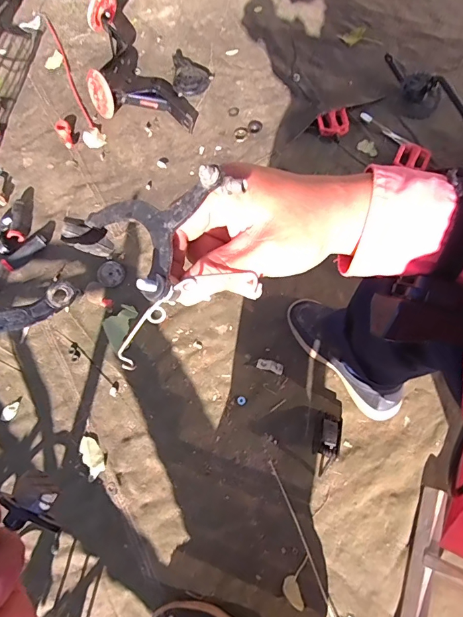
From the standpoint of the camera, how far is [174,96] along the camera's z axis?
105.9 centimetres

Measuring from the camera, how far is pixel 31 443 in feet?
2.49

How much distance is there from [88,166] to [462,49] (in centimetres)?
102.0

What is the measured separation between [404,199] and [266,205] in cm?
8.6

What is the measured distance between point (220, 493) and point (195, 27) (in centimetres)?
123.1

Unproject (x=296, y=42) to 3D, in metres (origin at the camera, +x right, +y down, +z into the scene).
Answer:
(0.179, -0.729, 1.106)

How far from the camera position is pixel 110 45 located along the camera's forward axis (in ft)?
3.73

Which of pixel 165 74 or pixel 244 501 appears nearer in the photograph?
pixel 244 501

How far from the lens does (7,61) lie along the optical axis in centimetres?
113.7

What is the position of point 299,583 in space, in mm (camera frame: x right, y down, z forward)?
(111, 448, 659)

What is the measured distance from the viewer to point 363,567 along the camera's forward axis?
0.67 metres

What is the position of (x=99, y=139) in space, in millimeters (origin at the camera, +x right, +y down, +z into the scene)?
(-332, -425, 1016)

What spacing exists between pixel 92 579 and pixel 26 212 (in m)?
0.76

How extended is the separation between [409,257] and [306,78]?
39.27 inches

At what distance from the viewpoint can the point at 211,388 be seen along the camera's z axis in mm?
784

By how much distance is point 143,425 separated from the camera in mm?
767

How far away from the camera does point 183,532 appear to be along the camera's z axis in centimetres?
69.8

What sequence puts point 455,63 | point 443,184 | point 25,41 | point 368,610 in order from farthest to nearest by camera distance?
point 25,41 > point 455,63 > point 368,610 > point 443,184

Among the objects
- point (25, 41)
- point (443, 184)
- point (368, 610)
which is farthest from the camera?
point (25, 41)

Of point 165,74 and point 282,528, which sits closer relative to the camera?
point 282,528

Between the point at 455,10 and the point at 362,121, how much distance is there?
0.51m

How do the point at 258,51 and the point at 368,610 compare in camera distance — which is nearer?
the point at 368,610

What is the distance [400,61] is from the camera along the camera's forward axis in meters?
1.07
